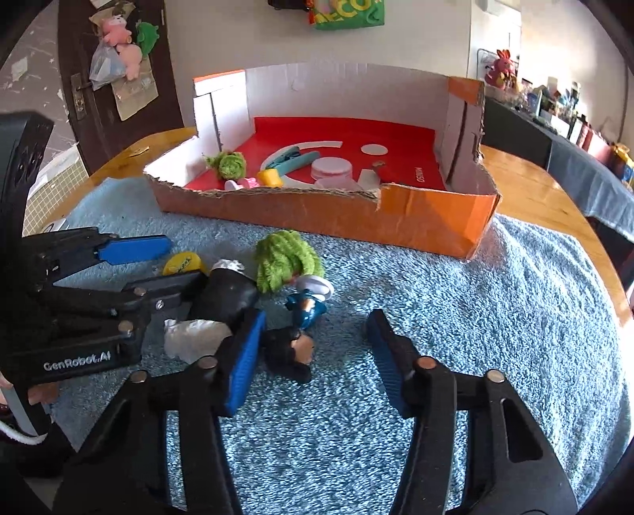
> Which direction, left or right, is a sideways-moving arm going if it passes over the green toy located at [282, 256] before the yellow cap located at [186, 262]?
left
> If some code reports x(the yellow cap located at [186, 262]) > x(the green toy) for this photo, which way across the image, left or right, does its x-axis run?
left
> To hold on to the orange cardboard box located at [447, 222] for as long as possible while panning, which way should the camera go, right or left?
right
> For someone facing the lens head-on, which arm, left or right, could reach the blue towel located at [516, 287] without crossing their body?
left
